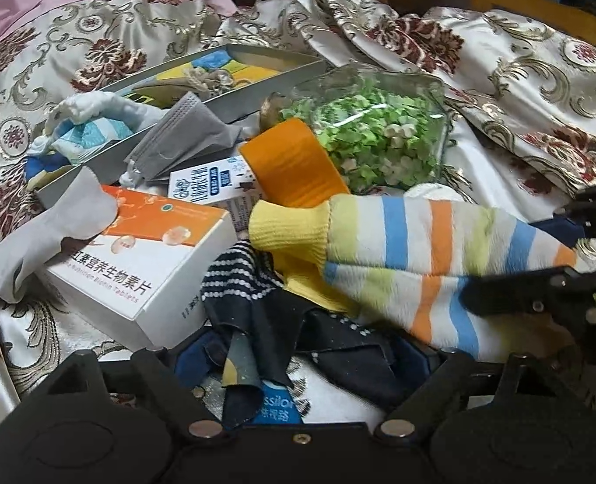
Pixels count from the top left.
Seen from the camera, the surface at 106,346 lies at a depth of 14.7 cm.
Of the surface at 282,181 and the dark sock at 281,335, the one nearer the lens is the dark sock at 281,335.
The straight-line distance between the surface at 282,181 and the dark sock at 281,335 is 9.5 cm.
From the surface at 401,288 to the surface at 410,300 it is 0.7 cm.
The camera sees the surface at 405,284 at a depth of 12.8 cm.
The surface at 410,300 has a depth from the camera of 12.8 cm.
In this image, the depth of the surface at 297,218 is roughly 14.2 cm.
